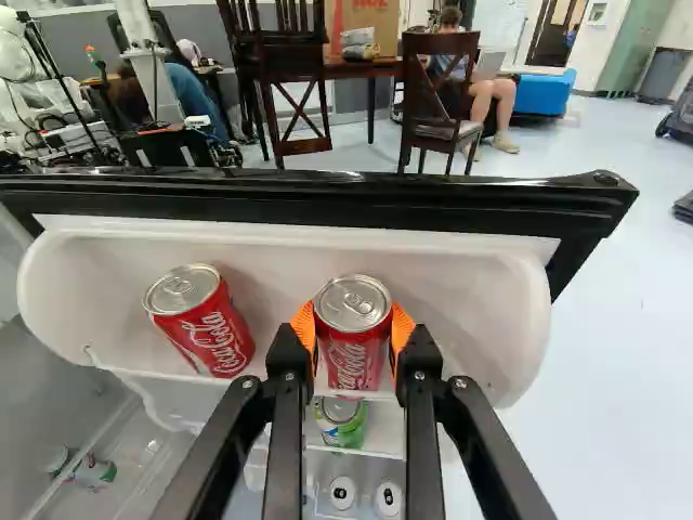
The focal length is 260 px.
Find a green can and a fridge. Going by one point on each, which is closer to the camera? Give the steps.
Green can: pixel (340, 417), depth: about 29.5 cm
Fridge: pixel (474, 255), depth: about 17.0 cm
Compare the depths: 17.0 < 29.5
Answer: fridge
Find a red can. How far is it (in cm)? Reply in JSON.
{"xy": [188, 303], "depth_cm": 18.1}
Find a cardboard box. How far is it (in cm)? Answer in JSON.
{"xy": [344, 15], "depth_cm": 176.7}
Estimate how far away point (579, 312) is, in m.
1.092
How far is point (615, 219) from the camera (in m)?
0.154
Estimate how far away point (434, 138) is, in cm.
154.8
